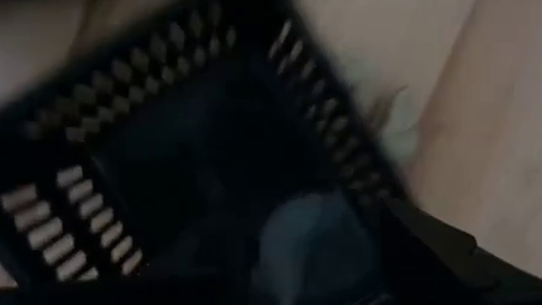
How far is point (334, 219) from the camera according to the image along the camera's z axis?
17.5cm

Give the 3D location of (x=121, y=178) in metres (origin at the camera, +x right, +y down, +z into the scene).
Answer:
(-0.063, 0.011, 0.171)

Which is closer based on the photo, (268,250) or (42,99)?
(42,99)

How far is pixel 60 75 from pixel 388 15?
12.6cm

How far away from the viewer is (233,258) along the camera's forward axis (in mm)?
73

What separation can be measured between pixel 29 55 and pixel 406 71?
0.520 feet

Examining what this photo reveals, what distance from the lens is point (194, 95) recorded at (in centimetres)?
16.6

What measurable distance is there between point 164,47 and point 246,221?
8.3 cm

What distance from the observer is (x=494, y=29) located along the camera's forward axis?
16.4 centimetres

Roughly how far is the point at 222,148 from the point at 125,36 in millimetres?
67

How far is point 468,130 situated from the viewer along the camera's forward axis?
0.557 ft

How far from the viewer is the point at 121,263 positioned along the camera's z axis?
172mm

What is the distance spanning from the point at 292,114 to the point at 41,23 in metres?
0.109

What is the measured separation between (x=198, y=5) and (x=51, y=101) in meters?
0.052

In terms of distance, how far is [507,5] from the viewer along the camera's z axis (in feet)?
0.533

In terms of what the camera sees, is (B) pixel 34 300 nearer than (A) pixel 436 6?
Yes

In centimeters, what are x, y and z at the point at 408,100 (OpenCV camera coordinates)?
(6.1, -2.3, 16.8)

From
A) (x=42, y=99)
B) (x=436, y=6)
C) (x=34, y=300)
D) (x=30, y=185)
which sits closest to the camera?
(x=34, y=300)

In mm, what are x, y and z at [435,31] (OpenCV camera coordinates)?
(72, -53, 164)

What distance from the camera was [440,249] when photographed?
0.067m

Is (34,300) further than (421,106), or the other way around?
(421,106)

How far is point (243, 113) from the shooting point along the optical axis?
167 mm

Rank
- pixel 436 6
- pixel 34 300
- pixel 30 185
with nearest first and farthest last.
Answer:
pixel 34 300, pixel 30 185, pixel 436 6
